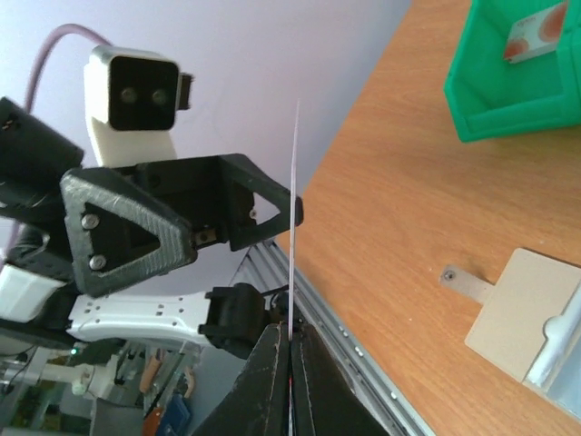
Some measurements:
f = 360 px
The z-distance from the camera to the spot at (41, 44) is 0.556 meters.
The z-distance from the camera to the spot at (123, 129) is 0.201 meters.
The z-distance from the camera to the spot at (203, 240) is 0.248 meters.
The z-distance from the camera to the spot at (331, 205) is 0.622 meters.
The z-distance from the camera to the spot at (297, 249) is 0.660 meters.
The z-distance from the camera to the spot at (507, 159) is 0.378 meters.
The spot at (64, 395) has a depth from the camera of 1.302 meters.
